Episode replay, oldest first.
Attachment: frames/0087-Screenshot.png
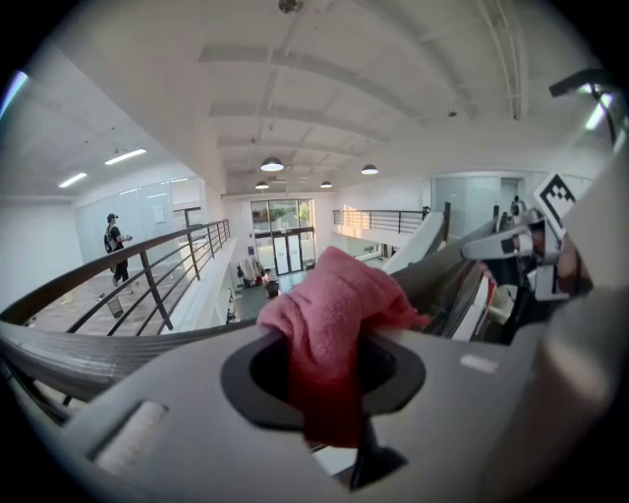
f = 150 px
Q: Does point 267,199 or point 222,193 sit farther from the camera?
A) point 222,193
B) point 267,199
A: B) point 267,199
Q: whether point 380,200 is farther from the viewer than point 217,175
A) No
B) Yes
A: B) Yes
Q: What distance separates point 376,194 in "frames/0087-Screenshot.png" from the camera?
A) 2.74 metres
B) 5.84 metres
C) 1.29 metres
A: B) 5.84 metres
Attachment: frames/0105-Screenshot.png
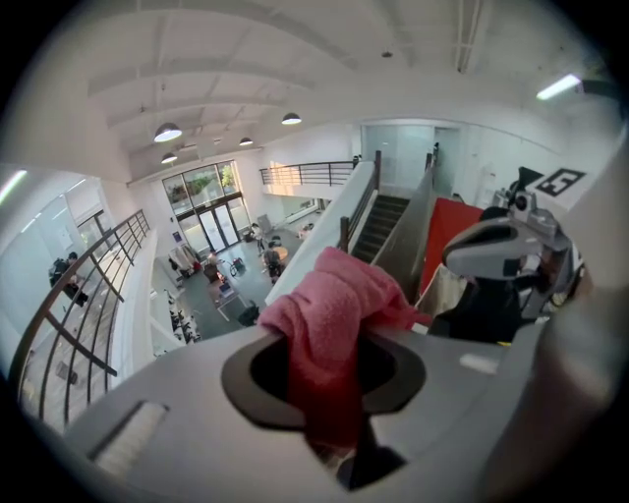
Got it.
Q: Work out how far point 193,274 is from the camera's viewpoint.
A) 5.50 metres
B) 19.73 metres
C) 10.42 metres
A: A) 5.50 metres
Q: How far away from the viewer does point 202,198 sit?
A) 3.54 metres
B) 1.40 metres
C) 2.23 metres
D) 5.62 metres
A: D) 5.62 metres
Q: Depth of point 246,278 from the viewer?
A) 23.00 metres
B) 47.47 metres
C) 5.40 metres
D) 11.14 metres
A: C) 5.40 metres
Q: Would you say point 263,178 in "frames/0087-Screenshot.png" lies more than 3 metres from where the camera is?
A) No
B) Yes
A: B) Yes
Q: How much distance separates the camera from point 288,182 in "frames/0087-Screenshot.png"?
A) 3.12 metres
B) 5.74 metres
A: B) 5.74 metres
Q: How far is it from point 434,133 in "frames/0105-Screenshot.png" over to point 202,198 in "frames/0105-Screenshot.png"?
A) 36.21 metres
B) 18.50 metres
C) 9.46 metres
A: C) 9.46 metres
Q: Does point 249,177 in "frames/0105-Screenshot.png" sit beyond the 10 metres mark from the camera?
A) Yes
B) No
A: B) No
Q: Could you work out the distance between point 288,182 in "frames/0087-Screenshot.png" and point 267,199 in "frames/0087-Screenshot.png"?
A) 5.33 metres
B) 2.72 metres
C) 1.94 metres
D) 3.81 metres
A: C) 1.94 metres
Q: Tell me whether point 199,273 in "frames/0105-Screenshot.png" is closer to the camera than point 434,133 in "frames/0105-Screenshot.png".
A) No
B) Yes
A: A) No
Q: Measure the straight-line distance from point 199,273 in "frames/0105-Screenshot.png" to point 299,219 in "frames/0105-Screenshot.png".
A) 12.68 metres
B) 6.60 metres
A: B) 6.60 metres
